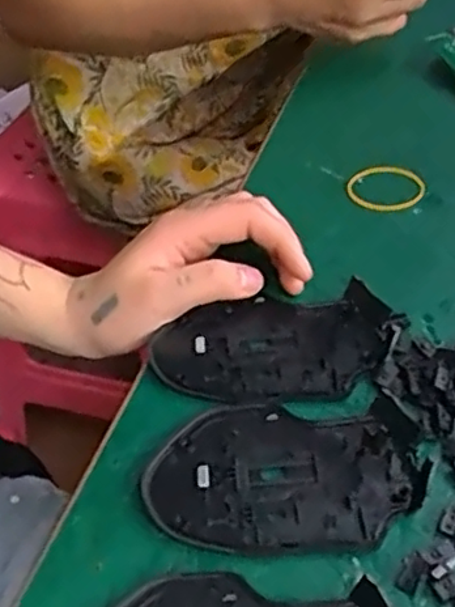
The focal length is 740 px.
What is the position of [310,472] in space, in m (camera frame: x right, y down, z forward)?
(0.035, 0.072, 0.308)

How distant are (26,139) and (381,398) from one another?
828 millimetres

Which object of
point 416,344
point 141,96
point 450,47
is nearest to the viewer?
point 416,344

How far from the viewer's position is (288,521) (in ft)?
0.962

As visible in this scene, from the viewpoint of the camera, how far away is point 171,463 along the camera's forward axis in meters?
0.318

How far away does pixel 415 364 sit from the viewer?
35.1 centimetres

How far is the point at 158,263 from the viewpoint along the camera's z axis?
37.8cm

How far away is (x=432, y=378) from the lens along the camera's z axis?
33.7 cm

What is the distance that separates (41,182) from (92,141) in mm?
245

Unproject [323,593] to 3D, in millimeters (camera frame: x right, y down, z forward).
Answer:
(36, 110, 273)

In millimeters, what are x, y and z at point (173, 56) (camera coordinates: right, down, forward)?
(-52, -242, 752)

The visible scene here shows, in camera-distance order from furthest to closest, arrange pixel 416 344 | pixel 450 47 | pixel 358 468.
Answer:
pixel 450 47 → pixel 416 344 → pixel 358 468

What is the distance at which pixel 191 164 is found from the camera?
80.9 cm

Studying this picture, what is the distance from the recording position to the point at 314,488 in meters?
0.302

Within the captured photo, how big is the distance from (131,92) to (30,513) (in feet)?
1.517

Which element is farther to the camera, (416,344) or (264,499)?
(416,344)

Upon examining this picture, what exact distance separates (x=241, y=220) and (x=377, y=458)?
0.135m

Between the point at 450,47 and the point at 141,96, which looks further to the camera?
the point at 141,96

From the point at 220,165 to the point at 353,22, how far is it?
276mm

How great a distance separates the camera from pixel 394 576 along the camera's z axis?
0.274 metres

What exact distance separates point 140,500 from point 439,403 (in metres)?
0.137

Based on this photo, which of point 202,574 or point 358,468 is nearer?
point 202,574

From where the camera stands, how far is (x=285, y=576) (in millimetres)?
277
